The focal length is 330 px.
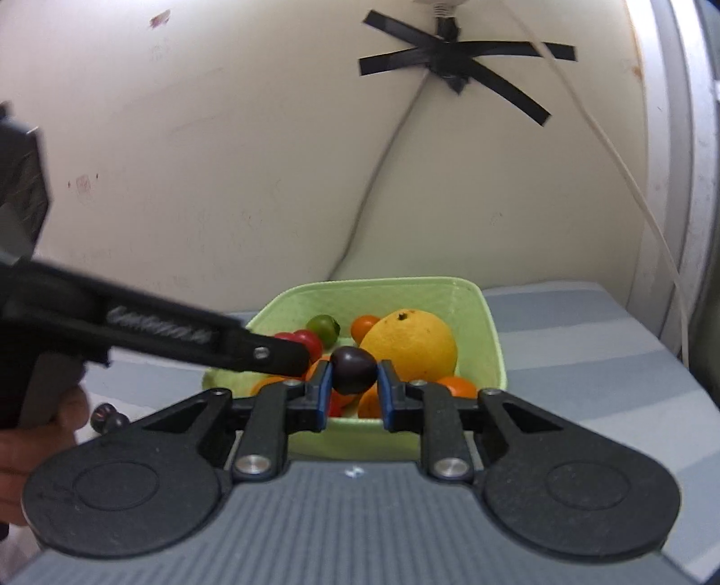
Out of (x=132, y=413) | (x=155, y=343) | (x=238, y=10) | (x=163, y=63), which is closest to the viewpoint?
(x=155, y=343)

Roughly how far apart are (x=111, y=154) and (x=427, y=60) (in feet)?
1.327

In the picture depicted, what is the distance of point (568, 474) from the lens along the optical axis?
4.6 cm

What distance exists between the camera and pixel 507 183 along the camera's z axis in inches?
12.16

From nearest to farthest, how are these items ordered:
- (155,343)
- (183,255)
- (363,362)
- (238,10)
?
(155,343), (363,362), (238,10), (183,255)

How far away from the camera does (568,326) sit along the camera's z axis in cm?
26.2

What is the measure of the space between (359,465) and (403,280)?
242mm

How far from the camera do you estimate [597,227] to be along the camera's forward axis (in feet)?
1.018

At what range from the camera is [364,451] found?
155 mm

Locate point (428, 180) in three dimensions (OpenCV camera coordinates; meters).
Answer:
(0.078, -0.109, 0.320)

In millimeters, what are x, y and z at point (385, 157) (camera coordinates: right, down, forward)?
(35, -130, 315)

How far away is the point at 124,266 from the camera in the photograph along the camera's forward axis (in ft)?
1.348

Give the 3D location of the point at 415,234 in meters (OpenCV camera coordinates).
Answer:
(0.069, -0.057, 0.347)

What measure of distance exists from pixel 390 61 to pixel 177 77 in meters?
0.242

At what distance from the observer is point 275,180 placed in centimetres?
33.8

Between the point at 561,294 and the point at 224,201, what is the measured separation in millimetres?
391

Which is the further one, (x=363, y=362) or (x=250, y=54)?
(x=250, y=54)

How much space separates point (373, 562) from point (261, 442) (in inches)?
1.43

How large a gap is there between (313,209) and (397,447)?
265mm

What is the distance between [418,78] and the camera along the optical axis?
275mm

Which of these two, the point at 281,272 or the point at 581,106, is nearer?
the point at 581,106

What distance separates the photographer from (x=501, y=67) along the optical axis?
256 millimetres

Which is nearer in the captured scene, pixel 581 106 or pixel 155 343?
pixel 155 343
